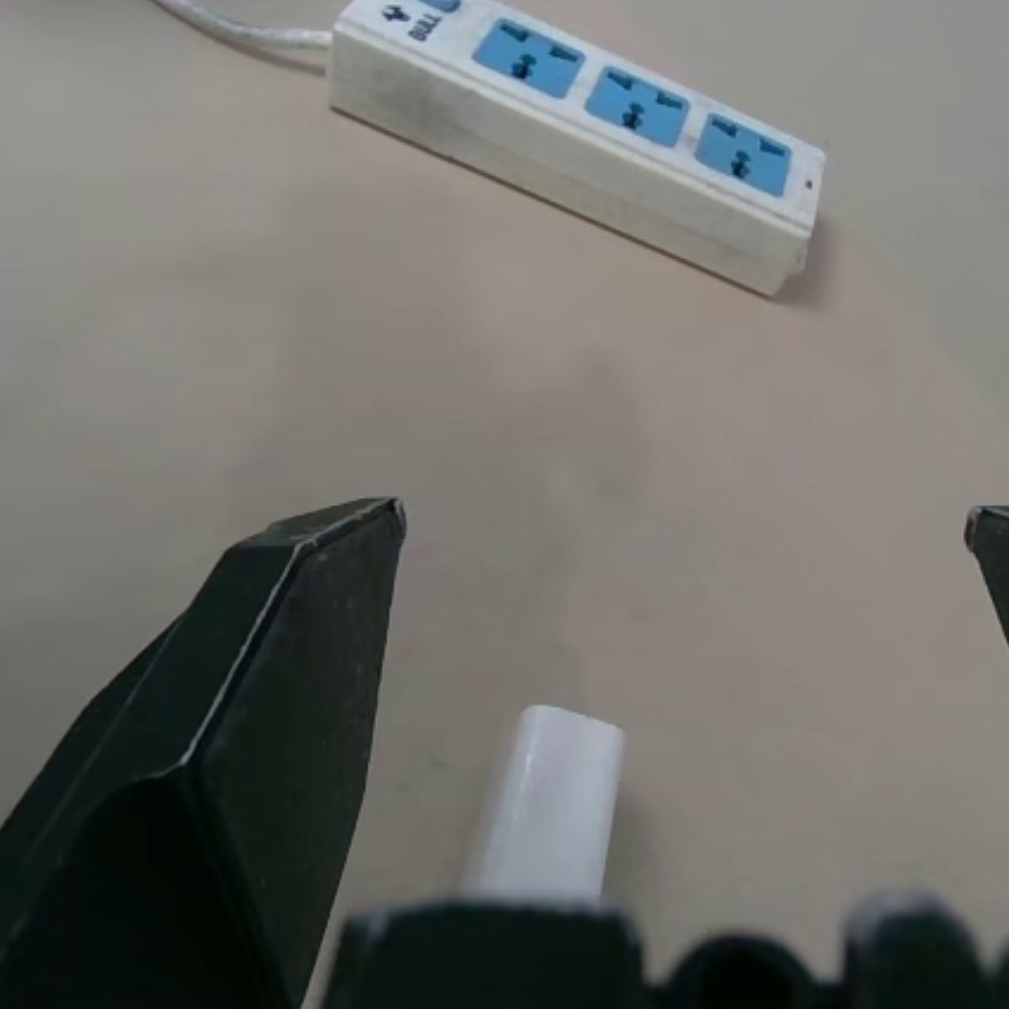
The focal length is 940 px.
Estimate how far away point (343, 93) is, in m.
0.282
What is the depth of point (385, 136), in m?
0.294
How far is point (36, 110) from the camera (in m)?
0.247
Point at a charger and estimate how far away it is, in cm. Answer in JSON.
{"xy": [544, 798], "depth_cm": 16.0}
